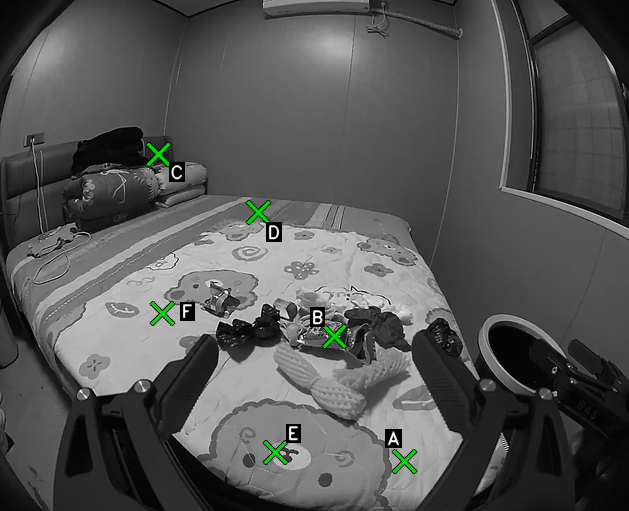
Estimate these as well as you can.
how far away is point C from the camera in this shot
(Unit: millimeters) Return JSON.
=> {"result_mm": 1849}
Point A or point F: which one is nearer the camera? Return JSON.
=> {"result": "point A"}
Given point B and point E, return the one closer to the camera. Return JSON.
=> {"result": "point E"}
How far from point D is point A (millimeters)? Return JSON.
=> {"result_mm": 1473}
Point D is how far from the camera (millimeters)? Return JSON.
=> {"result_mm": 1478}
